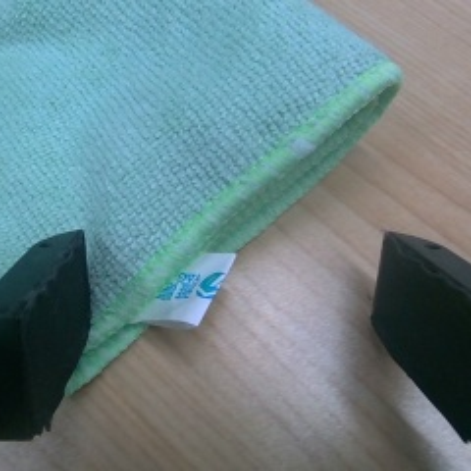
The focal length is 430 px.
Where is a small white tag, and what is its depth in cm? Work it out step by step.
Pixel: (179, 305)
Edge pixels: (163, 327), (225, 253)
Span in the image = sqrt((225 - 163)**2 + (327 - 253)**2) = 97 px
Physical span ~ 2.0 cm
Distance = focal length * physical span / span in the image = 430 * 2.0 / 97 = 8.9 cm
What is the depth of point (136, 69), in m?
0.10
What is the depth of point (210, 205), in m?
0.09
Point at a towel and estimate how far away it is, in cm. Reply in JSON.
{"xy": [136, 122], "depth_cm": 10.0}
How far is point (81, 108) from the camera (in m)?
0.11
